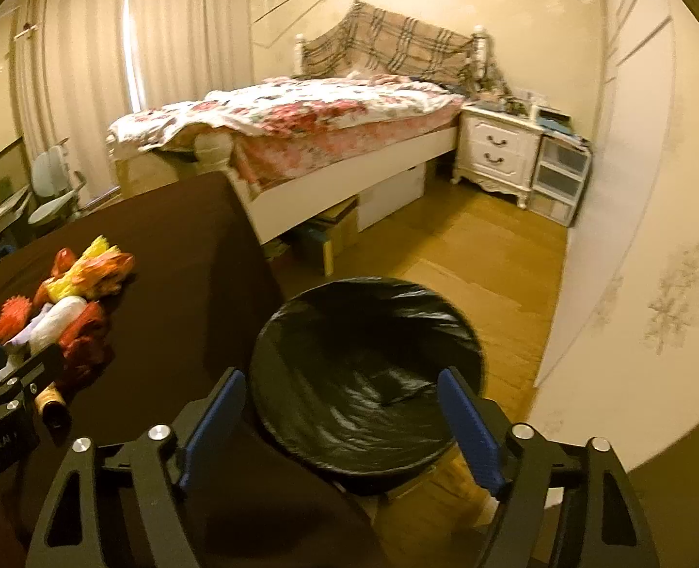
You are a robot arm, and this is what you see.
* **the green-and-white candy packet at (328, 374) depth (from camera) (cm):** not in this picture
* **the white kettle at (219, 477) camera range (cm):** not in this picture
